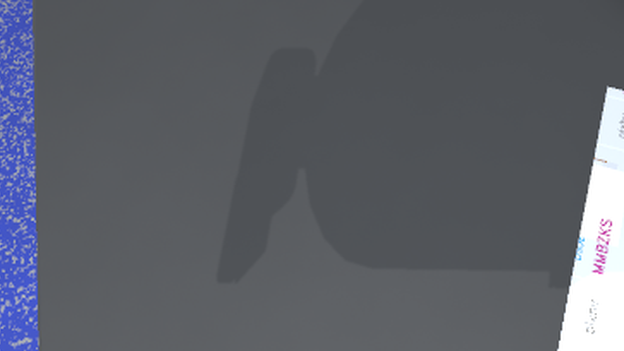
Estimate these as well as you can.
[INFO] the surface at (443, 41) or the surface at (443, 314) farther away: the surface at (443, 41)
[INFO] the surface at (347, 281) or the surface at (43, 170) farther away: the surface at (43, 170)
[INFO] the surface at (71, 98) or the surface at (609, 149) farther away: the surface at (71, 98)
